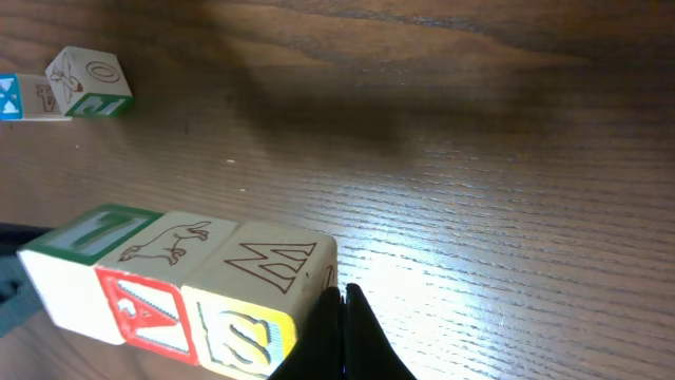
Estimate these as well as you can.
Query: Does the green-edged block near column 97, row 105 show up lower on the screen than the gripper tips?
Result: no
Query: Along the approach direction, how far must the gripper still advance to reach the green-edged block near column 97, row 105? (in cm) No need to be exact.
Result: 14 centimetres
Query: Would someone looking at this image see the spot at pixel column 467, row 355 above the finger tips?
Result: no
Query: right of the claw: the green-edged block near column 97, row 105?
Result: no
